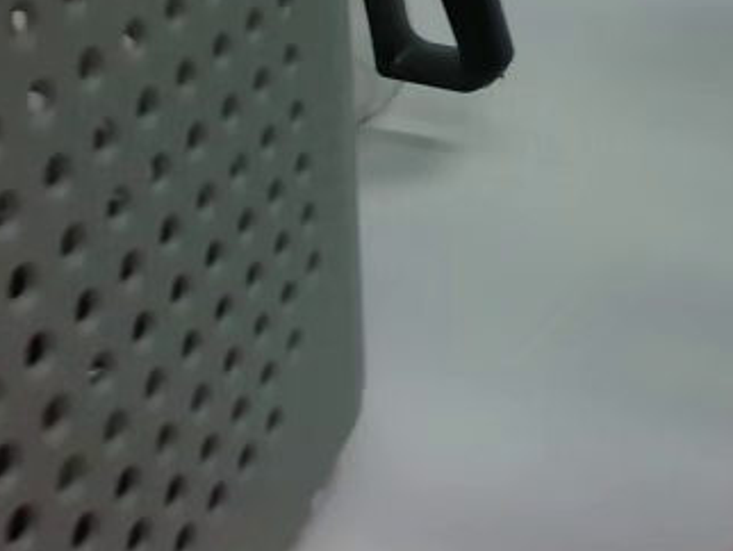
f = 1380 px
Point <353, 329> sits 0.275 metres from the camera.
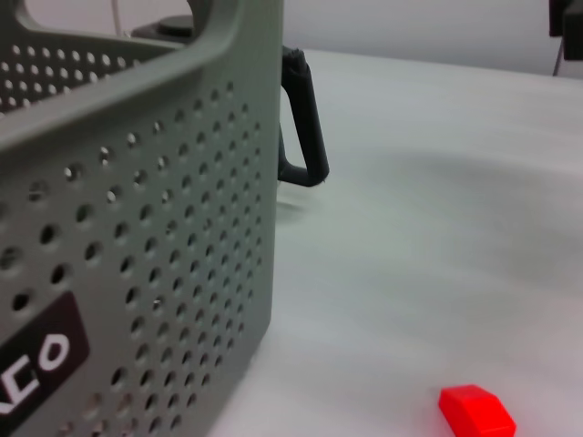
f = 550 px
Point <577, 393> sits 0.252 metres from the camera.
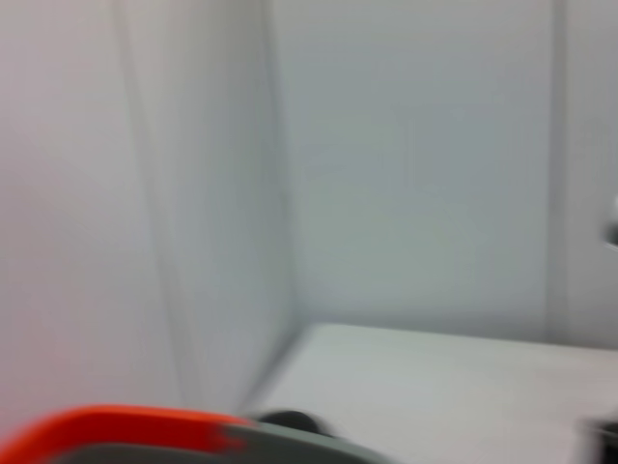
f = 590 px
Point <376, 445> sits 0.661 metres from the camera.
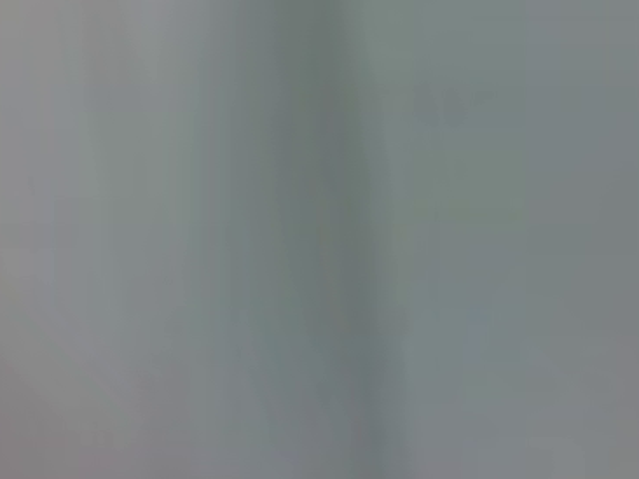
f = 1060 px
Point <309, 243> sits 0.807 metres from the camera.
